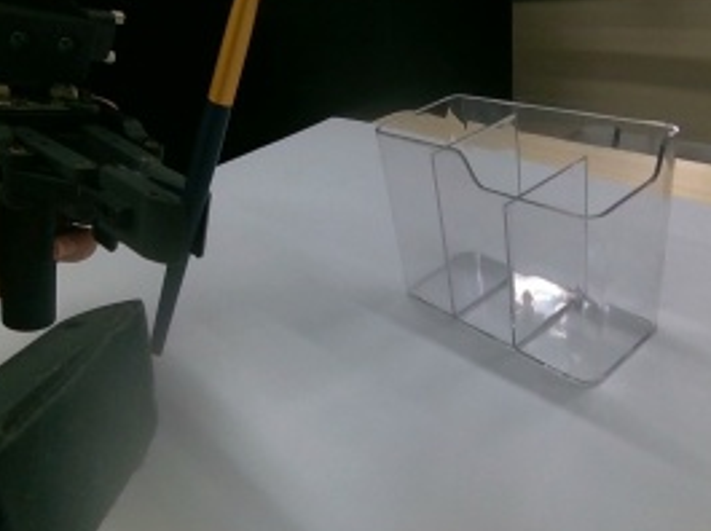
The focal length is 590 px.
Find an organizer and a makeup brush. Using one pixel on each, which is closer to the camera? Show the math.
Organizer: at (559, 290), depth ≈ 23.8 cm
Makeup brush: at (210, 148), depth ≈ 17.8 cm
Depths: 17.8 < 23.8
Answer: makeup brush
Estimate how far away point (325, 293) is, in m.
0.359
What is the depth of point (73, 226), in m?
0.258
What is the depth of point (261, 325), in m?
0.342
